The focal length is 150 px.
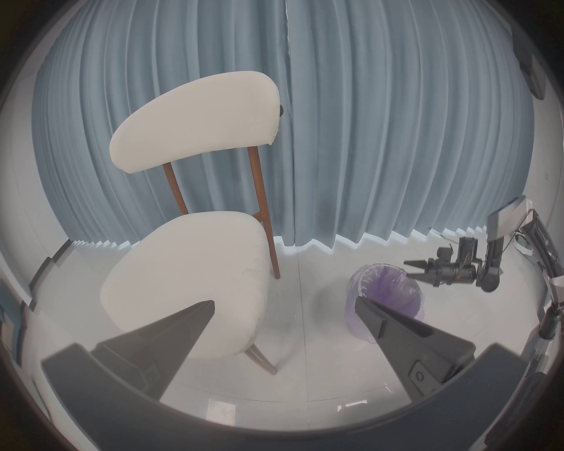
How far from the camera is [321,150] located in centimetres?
64.4

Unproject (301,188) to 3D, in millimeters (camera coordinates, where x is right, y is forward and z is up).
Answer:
(88, 685, 168)

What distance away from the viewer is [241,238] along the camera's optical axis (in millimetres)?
332

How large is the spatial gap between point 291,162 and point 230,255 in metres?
0.48

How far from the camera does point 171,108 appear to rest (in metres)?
0.25

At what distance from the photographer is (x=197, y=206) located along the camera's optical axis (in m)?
0.77

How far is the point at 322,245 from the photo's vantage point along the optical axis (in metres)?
0.93

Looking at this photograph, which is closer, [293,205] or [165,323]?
[165,323]

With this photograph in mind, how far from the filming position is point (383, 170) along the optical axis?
2.312ft

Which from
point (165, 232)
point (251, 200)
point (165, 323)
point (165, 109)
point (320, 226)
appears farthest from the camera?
point (320, 226)

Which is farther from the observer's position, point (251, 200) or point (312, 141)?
point (251, 200)

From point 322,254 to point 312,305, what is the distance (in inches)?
12.69

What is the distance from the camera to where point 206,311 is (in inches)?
3.33

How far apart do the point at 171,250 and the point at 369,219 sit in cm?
100.9

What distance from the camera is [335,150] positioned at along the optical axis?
0.59 metres

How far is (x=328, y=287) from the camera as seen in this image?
0.69m

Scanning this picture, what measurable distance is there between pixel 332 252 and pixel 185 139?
86.8cm

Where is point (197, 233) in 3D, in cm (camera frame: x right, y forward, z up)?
(-21.1, 35.4, -2.1)

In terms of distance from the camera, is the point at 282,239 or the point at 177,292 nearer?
the point at 177,292

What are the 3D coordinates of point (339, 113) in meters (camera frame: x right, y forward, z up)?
(0.224, 0.495, 0.441)

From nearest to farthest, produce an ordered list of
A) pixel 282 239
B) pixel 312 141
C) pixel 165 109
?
1. pixel 165 109
2. pixel 312 141
3. pixel 282 239

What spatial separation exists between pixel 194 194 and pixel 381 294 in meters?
0.96

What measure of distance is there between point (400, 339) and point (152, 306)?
1.061ft
